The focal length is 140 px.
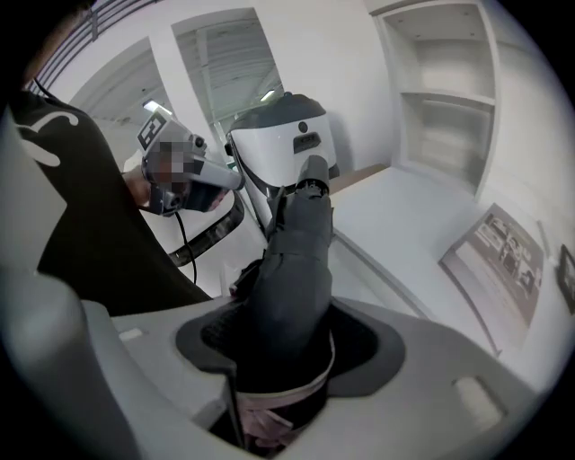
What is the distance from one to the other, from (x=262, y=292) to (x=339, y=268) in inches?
14.54

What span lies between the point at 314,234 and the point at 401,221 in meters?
0.24

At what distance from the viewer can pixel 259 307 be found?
0.08m

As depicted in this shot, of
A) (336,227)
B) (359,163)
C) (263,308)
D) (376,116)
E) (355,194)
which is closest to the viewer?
(263,308)

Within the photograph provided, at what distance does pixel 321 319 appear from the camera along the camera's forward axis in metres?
0.08

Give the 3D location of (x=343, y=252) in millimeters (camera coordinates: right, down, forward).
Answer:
(163, 70, 379)

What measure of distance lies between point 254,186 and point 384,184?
25.07 inches

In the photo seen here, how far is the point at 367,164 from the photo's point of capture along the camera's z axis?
0.73 metres

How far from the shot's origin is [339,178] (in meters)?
0.58

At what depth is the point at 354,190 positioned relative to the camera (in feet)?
1.11

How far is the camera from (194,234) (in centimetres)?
54.3

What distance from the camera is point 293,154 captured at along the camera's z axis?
0.61m

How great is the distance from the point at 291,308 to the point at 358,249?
0.19 m

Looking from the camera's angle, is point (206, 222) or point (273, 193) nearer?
point (206, 222)

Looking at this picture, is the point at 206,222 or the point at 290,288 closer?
the point at 290,288

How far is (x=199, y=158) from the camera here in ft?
0.45

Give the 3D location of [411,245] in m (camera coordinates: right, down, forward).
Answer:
(0.209, 0.028, 0.181)

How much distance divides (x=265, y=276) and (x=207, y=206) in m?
0.17

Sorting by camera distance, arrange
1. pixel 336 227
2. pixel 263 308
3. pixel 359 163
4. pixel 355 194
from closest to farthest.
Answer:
pixel 263 308 → pixel 336 227 → pixel 355 194 → pixel 359 163

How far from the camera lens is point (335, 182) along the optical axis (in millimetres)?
560

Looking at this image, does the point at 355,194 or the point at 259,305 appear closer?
the point at 259,305

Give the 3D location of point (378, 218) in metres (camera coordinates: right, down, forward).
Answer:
(0.185, -0.021, 0.247)

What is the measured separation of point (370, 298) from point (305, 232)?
35.2 centimetres
